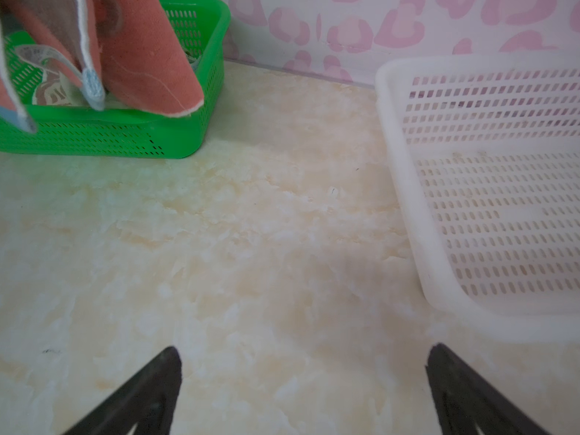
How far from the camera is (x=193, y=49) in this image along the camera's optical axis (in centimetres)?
42.9

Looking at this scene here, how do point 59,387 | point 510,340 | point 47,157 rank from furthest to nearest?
1. point 47,157
2. point 59,387
3. point 510,340

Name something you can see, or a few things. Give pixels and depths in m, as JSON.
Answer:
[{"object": "coral towel", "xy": [142, 65], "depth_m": 0.241}, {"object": "white perforated basket", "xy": [525, 195], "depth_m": 0.284}, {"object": "green basket", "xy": [104, 142], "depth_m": 0.322}]

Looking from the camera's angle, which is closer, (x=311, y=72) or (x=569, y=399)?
(x=569, y=399)

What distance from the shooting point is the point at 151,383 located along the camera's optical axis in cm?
7.9

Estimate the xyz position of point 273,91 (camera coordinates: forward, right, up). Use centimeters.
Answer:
(42.1, -2.7, 20.0)

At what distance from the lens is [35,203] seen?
0.335 meters

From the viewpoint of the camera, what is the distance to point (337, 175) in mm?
327

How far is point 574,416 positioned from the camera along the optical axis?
0.191 meters

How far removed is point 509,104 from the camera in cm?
28.4

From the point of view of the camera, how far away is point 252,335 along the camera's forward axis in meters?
0.240

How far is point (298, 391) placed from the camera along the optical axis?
8.46 inches

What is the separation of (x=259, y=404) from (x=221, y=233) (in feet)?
0.540

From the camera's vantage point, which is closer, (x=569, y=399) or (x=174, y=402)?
(x=174, y=402)

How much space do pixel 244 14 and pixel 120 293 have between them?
45.0 centimetres

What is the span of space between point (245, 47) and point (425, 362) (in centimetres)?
54.5

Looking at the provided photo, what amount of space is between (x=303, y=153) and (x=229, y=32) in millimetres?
299

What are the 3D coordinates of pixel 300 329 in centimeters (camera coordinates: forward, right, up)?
(23.9, 1.1, -10.1)
